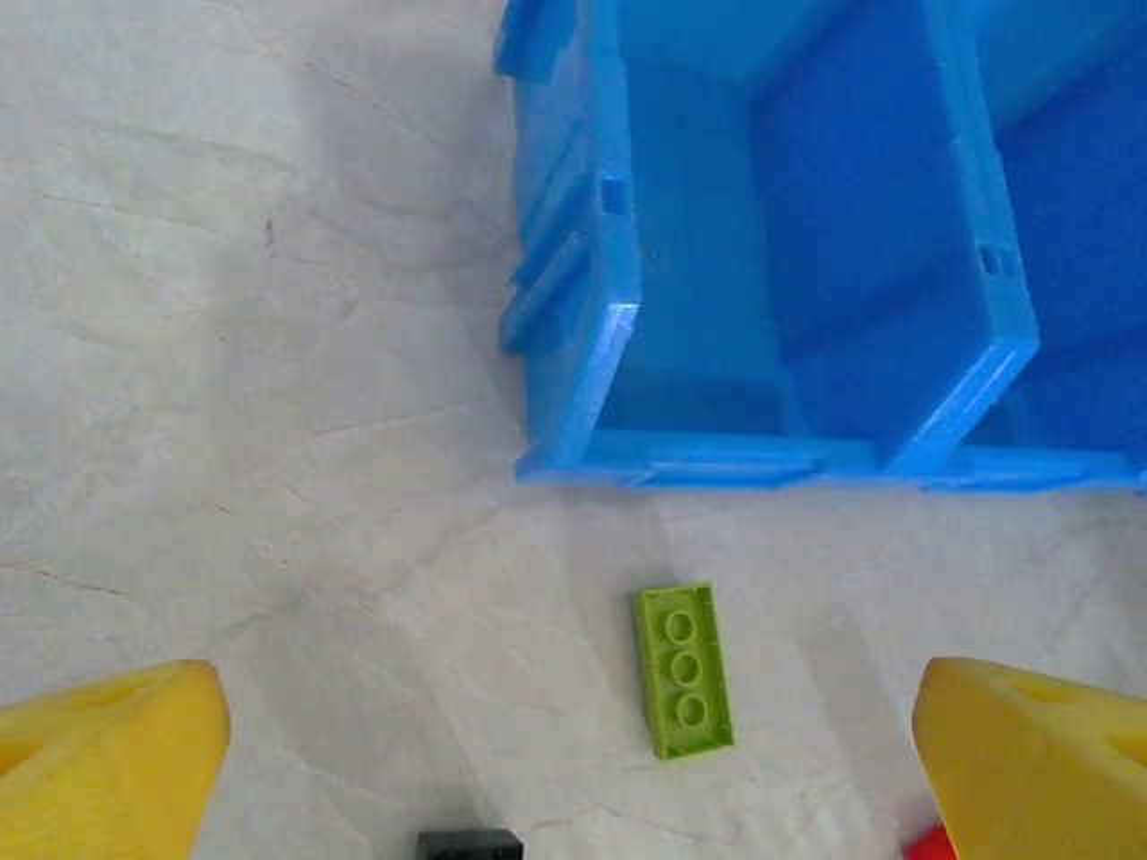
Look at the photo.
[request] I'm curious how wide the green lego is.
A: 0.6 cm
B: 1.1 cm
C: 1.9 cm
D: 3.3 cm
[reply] D
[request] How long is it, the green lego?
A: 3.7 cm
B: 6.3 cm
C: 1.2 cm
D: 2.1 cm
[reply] B
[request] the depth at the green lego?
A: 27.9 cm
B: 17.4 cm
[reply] A
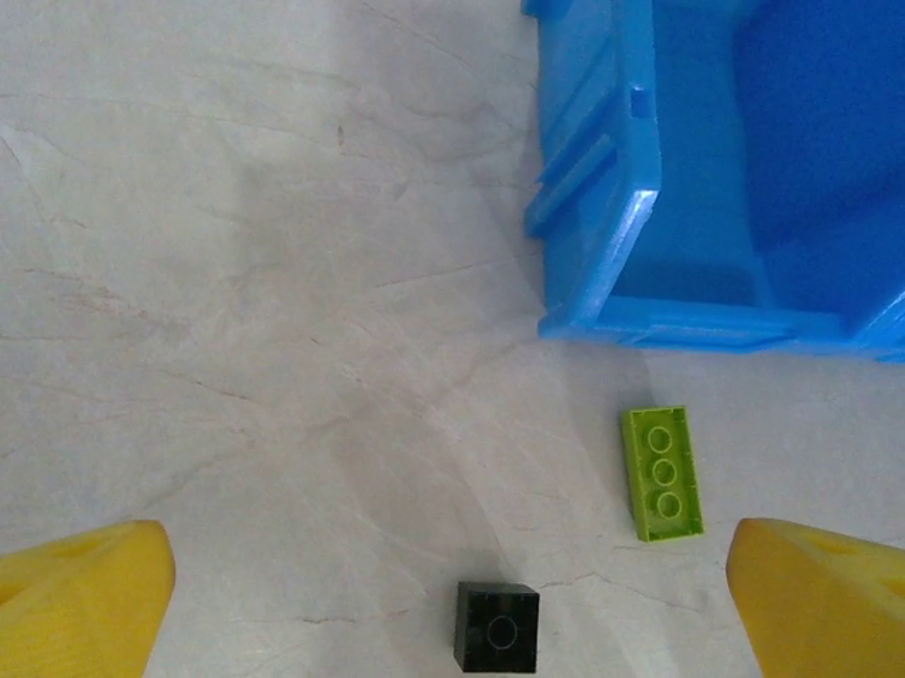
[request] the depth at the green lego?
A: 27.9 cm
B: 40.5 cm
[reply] A
